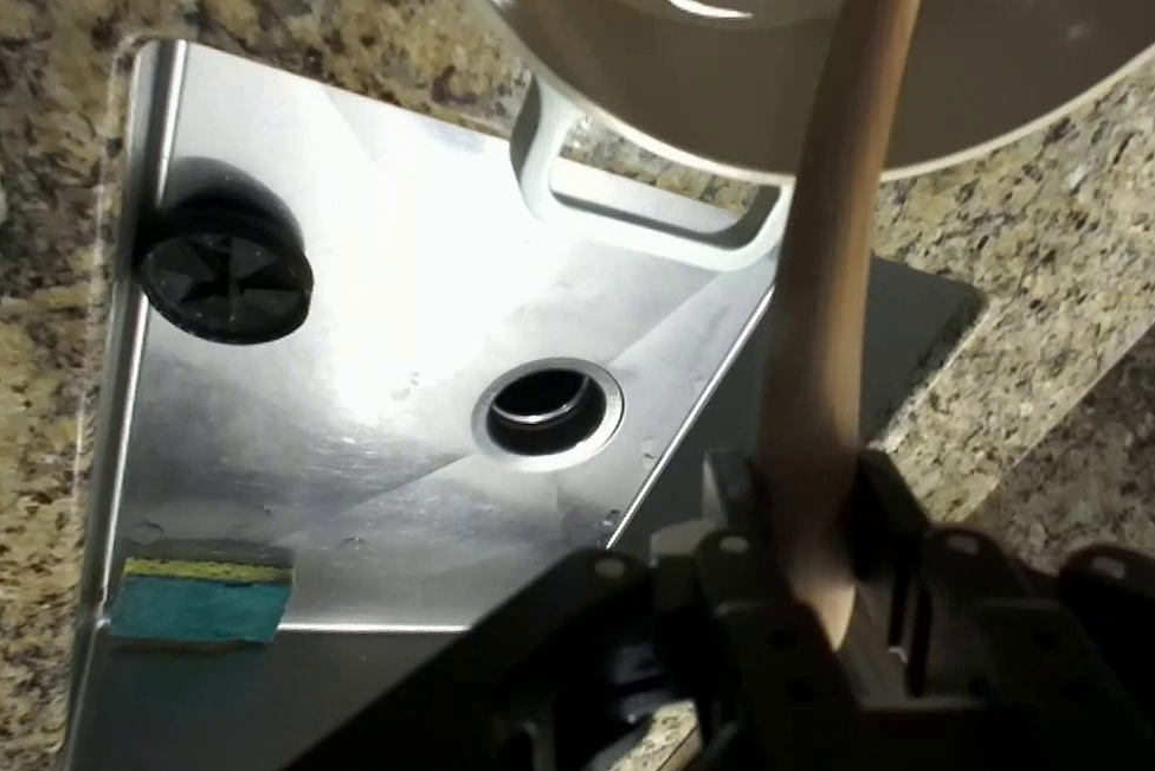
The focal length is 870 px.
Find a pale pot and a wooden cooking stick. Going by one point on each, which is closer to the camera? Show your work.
Pale pot: pixel (986, 108), depth ~ 24.9 cm
Wooden cooking stick: pixel (827, 261), depth ~ 17.0 cm
Compare the depths: 17.0 < 24.9
Closer: wooden cooking stick
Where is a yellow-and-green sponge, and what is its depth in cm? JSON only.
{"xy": [202, 604], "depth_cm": 64.5}
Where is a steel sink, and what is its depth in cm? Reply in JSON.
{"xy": [394, 345], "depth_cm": 56.1}
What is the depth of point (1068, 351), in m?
0.503
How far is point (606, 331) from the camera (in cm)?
60.7
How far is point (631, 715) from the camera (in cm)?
12.2
